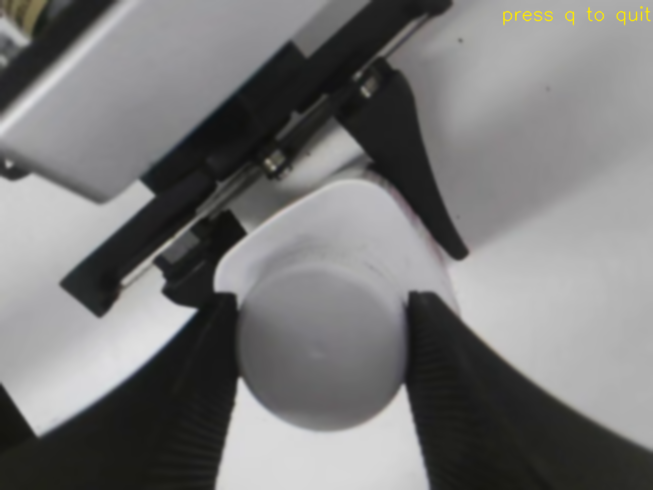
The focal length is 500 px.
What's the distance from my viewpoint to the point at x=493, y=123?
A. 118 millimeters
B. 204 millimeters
B
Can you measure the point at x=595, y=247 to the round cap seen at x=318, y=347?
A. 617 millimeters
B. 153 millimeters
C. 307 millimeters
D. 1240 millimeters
B
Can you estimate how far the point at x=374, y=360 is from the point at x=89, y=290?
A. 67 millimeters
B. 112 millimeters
B
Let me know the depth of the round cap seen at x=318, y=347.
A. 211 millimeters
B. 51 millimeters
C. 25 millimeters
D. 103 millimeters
D
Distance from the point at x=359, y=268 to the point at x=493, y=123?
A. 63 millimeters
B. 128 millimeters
B
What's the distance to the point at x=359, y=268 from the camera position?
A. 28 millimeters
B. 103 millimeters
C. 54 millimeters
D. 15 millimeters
B
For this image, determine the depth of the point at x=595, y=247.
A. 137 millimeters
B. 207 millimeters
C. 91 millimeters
B
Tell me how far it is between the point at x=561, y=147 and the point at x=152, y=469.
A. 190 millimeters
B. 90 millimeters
A
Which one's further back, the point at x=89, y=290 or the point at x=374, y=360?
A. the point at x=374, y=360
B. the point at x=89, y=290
B
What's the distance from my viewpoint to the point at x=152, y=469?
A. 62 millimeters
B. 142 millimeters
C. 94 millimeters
A
